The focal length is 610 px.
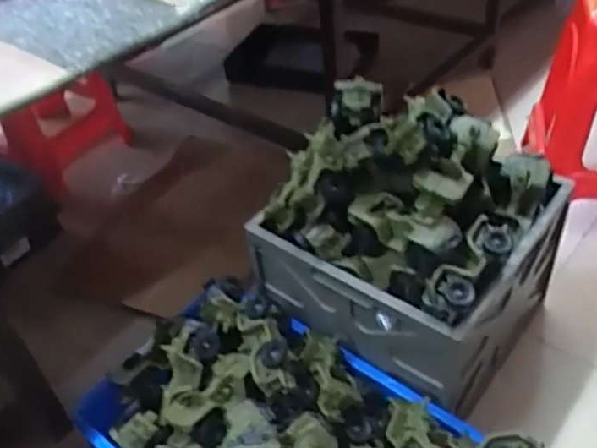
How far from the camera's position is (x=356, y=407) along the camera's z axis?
0.96 m

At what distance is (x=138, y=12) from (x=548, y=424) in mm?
1023

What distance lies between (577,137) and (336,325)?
731 millimetres

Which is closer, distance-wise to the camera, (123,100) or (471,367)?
(471,367)

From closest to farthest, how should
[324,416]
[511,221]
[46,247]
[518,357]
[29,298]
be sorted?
1. [324,416]
2. [511,221]
3. [518,357]
4. [29,298]
5. [46,247]

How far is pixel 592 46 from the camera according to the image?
48.80 inches

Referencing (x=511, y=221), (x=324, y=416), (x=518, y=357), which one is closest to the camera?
(x=324, y=416)

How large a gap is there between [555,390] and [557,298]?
0.26m

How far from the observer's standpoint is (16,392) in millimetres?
1156

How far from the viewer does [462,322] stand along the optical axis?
2.951 ft

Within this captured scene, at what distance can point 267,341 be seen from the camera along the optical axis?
1.01m

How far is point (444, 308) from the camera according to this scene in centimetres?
88.9

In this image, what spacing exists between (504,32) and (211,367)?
151.8cm

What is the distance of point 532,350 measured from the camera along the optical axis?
1.24 meters

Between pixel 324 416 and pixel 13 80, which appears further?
pixel 324 416

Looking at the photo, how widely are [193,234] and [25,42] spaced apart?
861 millimetres

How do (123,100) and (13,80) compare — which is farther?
(123,100)

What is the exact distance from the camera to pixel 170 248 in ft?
5.48

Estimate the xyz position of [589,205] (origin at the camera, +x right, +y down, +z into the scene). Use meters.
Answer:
(0.675, -0.042, 1.423)

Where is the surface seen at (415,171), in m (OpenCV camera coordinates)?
(0.182, -0.082, 0.954)

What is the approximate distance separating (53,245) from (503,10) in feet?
5.19

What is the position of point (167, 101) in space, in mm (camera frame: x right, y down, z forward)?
(-411, -382, 1911)

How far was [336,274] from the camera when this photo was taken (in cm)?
98.4
